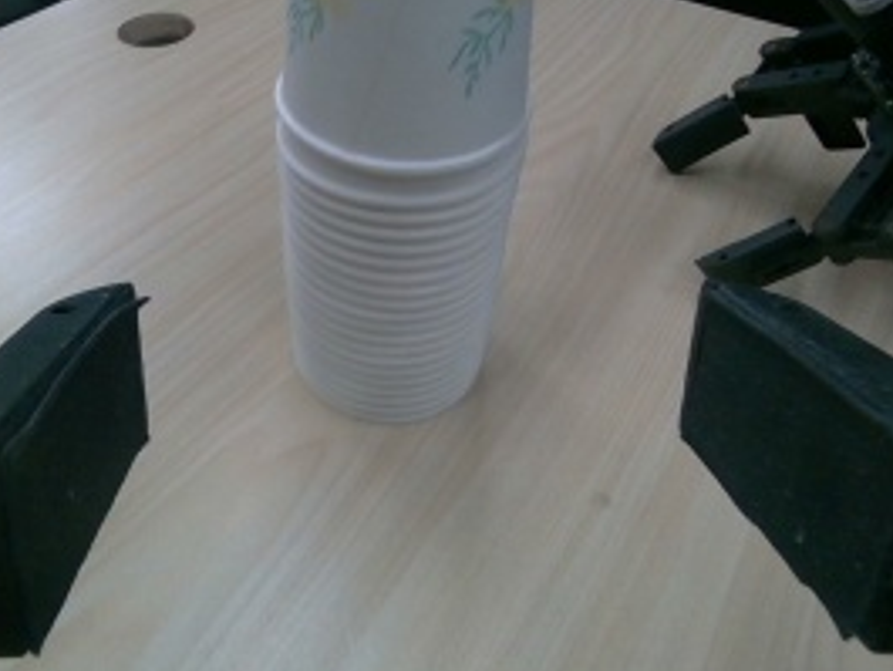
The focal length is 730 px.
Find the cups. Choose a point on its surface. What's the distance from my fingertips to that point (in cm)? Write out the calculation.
Where the fingertips would meet: at (406, 325), depth ≈ 11.4 cm
Cups: at (406, 139), depth ≈ 18.2 cm
Ahead = object depth - fingertip depth = 18.2 - 11.4 = 6.8 cm
Right of the fingertips ≈ 0.6 cm
Down from the fingertips ≈ -4.1 cm
Distance = √(ahead² + right² + down²) = √(6.8² + 0.6² + (-4.1)²) = 8.0 cm
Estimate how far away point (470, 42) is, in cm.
16.9
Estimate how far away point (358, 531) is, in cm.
23.1
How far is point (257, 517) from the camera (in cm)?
23.5
